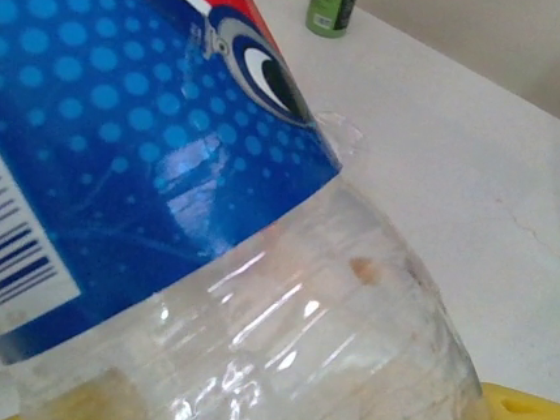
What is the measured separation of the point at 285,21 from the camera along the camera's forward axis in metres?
0.590

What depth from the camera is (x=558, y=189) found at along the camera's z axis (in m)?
0.480

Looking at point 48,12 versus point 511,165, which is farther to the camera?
point 511,165

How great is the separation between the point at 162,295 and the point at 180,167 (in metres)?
0.018

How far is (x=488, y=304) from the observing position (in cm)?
38.0

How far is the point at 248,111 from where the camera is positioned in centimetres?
7.7

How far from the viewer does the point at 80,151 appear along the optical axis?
6.7 centimetres

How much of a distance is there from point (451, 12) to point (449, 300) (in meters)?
0.418

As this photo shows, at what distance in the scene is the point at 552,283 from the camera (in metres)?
0.405

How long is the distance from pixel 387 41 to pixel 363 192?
10.05 inches

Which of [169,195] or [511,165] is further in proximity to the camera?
[511,165]

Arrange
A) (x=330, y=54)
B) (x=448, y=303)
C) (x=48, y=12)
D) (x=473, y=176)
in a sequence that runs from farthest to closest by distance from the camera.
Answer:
(x=330, y=54)
(x=473, y=176)
(x=448, y=303)
(x=48, y=12)

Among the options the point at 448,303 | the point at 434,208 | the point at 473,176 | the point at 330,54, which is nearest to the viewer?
the point at 448,303

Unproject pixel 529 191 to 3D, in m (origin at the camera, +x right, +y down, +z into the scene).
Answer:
(0.234, -0.018, 0.473)

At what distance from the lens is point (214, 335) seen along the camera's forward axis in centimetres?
7.2

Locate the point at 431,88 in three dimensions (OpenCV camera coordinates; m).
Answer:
(0.165, -0.133, 0.555)

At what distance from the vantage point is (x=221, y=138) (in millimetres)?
73

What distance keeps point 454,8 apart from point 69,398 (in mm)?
673

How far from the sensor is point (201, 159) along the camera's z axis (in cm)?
7.1

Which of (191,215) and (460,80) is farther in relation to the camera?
(460,80)

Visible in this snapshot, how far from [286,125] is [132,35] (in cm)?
2.6

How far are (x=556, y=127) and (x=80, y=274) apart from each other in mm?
591

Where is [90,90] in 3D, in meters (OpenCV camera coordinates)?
(-0.024, -0.015, 0.067)
